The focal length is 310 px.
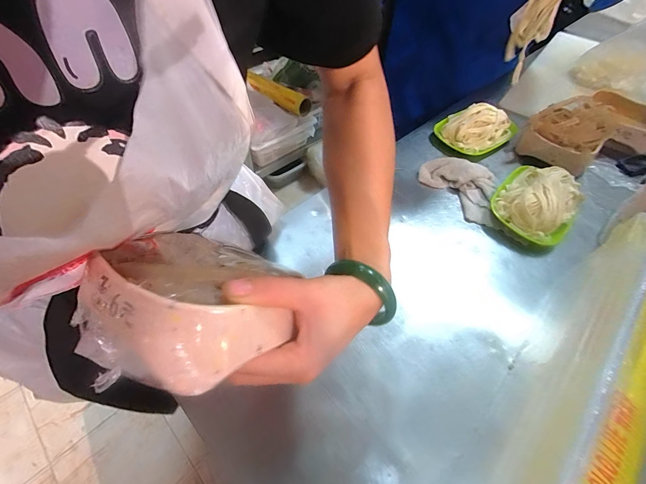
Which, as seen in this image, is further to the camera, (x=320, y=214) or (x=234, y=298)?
(x=320, y=214)

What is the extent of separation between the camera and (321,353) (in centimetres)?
19.4

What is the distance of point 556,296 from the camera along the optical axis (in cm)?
41.2

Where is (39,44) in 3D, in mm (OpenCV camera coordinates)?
(-101, -70, 111)

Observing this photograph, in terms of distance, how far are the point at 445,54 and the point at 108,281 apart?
30.19 inches

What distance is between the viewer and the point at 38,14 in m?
0.11

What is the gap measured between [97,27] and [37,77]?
0.098ft

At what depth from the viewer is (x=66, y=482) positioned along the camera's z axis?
878 millimetres

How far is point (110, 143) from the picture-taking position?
0.495 ft

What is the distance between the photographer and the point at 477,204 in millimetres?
505

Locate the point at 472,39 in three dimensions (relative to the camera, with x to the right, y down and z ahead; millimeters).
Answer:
(310, -421, 645)

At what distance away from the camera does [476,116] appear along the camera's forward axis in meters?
0.60

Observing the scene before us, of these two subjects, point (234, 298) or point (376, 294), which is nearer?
point (234, 298)

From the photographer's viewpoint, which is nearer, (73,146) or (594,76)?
(73,146)

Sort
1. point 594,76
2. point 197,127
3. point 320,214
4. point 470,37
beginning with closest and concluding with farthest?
point 197,127
point 470,37
point 594,76
point 320,214

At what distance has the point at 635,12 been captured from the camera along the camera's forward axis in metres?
1.01

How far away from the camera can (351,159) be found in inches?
10.67

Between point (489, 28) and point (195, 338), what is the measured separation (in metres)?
0.78

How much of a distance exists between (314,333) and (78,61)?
0.17 meters

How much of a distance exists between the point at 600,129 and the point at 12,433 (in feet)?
5.58

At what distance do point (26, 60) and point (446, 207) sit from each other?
1.649 ft

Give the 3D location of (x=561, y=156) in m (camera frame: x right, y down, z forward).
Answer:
(0.428, -0.153, 0.558)

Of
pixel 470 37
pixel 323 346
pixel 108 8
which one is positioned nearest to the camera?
pixel 108 8
